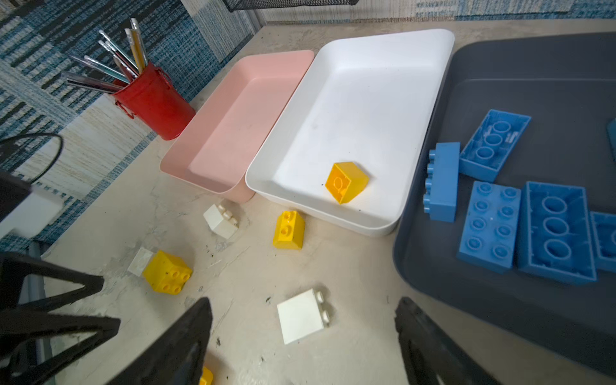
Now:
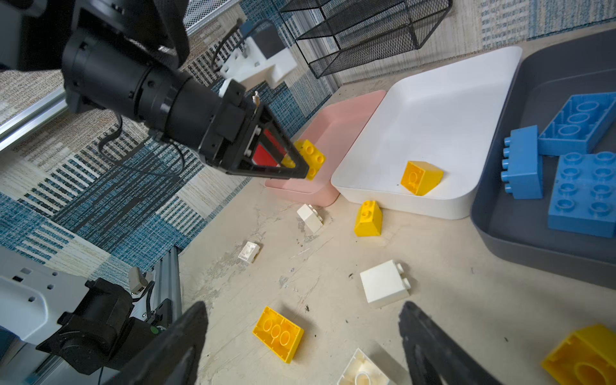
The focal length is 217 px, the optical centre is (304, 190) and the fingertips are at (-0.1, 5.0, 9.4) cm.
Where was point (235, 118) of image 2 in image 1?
out of view
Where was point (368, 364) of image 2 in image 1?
out of view
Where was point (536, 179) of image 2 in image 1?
[453, 207]
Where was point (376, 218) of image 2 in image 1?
[296, 234]
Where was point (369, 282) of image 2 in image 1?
[286, 316]
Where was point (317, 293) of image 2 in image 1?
[229, 322]
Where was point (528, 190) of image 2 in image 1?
[444, 215]
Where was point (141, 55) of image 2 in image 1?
out of view
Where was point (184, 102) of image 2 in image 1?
out of view
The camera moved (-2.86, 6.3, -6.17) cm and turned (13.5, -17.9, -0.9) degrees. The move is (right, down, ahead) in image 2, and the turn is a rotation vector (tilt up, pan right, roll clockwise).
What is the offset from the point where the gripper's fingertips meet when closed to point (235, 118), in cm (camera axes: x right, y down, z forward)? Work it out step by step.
In image 1: out of view, so can't triangulate
Depth by eye ≈ 17.7 cm
Right of the camera ≈ -5.6 cm
Down from the camera ≈ -5.5 cm
Offset = (right, down, depth) − fingertips = (-5.6, -5.5, 17.7) − (-0.1, 5.0, 9.4) = (-5.5, -10.5, 8.3) cm
Would closing now pinch that exact spot? no
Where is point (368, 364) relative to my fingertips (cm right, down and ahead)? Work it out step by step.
In image 1: out of view, so can't triangulate
Depth by eye ≈ 17.6 cm
Right of the camera ≈ 5.2 cm
Down from the camera ≈ 13.3 cm
Offset = (right, down, depth) − fingertips = (5.2, 13.3, 17.6) − (-0.1, 5.0, 9.4) = (5.3, 8.3, 8.2) cm
Would closing now pinch that exact spot? no
